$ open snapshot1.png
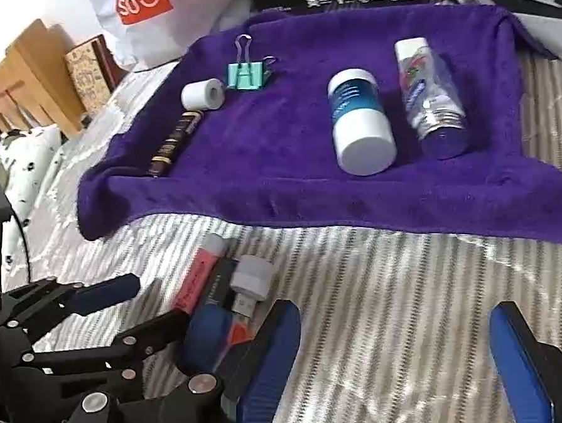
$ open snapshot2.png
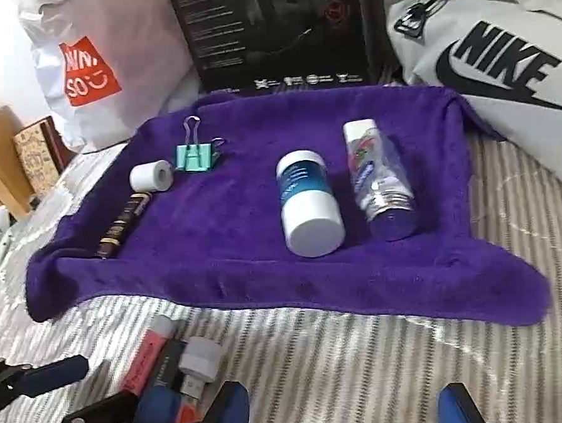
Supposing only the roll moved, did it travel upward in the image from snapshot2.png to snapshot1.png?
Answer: yes
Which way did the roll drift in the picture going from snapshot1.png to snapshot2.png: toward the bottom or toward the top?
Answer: toward the bottom
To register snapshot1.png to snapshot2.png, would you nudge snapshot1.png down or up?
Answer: down
